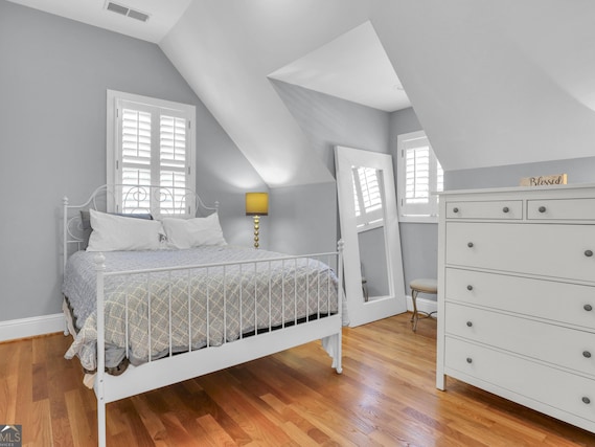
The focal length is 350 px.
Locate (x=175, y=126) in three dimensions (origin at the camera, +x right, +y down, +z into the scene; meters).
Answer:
(-1.32, -1.05, 3.75)

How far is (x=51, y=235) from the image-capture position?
10.1 feet

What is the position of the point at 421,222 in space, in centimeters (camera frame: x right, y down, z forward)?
(133, -1, 379)

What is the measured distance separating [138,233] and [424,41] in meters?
2.67

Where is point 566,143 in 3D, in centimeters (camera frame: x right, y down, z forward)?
(174, -52, 232)

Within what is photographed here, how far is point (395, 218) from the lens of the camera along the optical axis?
395 centimetres

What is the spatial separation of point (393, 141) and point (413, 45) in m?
1.78

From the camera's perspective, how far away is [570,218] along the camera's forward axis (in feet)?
5.58

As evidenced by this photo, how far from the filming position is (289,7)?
243cm

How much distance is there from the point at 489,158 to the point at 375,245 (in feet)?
4.63

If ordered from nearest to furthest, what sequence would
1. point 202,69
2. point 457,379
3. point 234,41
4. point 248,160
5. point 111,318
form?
1. point 111,318
2. point 457,379
3. point 234,41
4. point 202,69
5. point 248,160

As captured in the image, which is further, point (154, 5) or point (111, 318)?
point (154, 5)

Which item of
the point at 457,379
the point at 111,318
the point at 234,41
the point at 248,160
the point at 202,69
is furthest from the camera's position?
the point at 248,160

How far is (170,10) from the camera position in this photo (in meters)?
3.12

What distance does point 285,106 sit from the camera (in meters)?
3.20

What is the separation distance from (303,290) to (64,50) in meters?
3.09

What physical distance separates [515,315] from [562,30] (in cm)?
150

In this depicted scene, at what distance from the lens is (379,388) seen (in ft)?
7.22

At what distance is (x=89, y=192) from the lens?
3285 millimetres

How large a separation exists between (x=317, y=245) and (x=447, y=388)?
1.91 metres

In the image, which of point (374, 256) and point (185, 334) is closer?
point (185, 334)

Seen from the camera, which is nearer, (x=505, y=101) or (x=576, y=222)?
(x=576, y=222)

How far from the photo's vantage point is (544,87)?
6.98 feet
